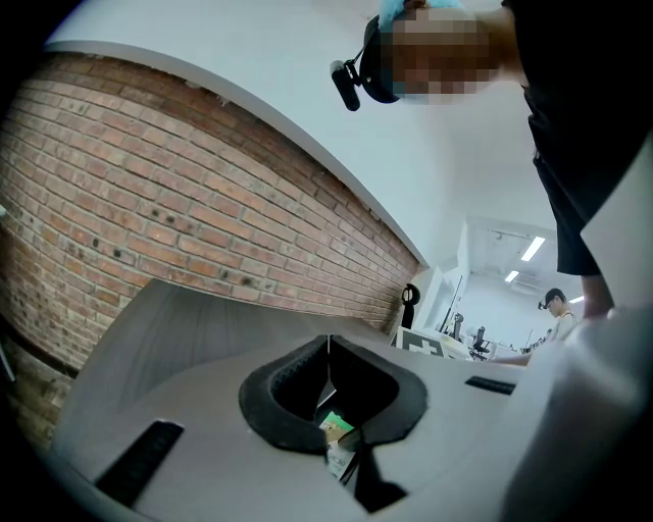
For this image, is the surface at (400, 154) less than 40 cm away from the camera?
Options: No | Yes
No
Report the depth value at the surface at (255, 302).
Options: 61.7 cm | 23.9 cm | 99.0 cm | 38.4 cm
61.7 cm
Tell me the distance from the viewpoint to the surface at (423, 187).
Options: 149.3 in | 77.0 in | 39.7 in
39.7 in
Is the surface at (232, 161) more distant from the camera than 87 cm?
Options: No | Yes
No
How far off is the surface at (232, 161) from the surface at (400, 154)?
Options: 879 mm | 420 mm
879 mm
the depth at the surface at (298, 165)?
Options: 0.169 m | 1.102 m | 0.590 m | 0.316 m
0.590 m
